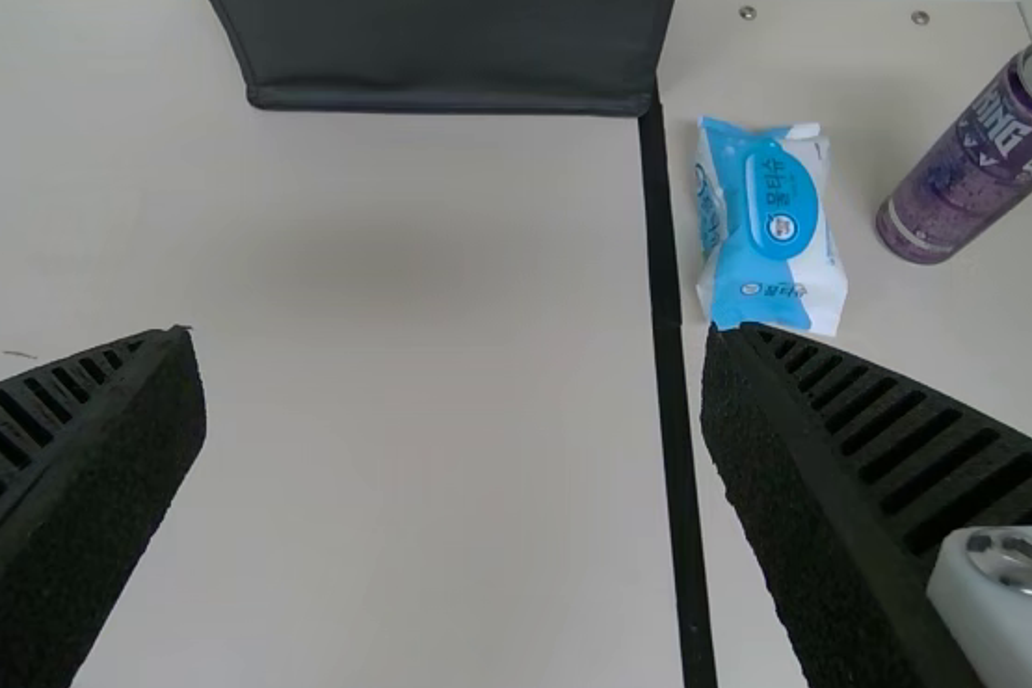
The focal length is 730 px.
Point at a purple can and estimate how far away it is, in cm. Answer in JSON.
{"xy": [992, 153], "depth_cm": 39.2}
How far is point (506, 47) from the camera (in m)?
0.493
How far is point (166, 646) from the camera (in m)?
0.388
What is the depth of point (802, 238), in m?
0.439
